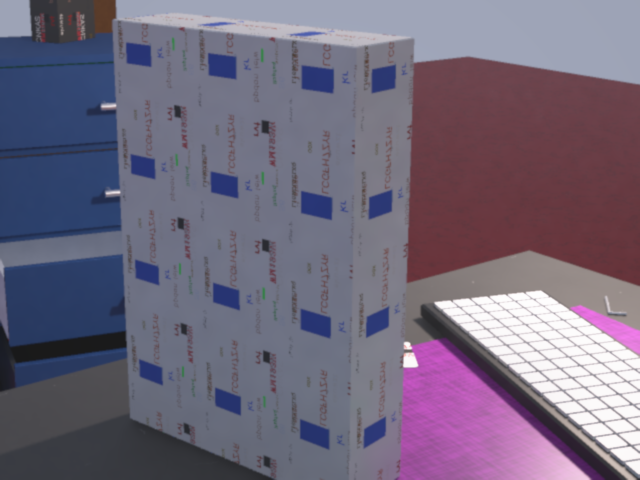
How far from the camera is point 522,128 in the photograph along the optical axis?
4933 millimetres

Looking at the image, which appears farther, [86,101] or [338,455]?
[86,101]

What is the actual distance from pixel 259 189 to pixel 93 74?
1178 mm

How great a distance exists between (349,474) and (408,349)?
27.5 cm

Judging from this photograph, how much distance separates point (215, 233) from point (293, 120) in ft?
0.36

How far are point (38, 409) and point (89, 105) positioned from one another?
1036 mm

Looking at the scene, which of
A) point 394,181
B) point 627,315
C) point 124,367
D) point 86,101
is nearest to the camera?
point 394,181

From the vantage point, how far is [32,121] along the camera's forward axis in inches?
71.23

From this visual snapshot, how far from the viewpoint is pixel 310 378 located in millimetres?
728

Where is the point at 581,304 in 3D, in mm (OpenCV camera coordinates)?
(255, 63, 1106)

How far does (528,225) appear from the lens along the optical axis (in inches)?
138.06

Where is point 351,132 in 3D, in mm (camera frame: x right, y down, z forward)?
(18, -63, 661)

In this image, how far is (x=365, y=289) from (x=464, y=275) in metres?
0.50

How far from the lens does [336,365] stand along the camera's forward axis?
2.332 ft

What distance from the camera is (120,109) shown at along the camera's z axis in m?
0.79

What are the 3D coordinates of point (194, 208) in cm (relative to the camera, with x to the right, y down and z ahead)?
(-8.4, -2.1, 76.0)

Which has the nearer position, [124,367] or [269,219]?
[269,219]

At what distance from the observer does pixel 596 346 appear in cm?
96.0

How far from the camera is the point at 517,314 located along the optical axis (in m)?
1.03

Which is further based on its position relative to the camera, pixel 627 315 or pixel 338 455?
pixel 627 315

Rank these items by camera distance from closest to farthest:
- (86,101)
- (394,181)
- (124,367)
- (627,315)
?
(394,181) → (124,367) → (627,315) → (86,101)

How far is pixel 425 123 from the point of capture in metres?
5.02

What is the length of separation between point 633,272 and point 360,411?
98.50 inches
